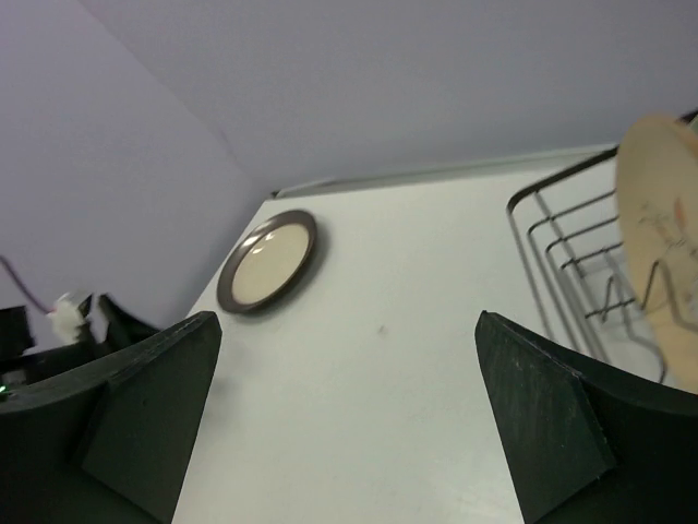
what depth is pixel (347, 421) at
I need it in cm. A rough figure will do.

That's 47 cm.

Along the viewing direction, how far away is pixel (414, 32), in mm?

Its depth is about 515 mm.

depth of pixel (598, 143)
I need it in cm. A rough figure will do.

53 cm.

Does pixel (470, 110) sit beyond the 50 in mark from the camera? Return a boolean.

False

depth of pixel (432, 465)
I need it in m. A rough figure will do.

It's about 0.39 m away.

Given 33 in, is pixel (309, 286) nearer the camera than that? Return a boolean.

True

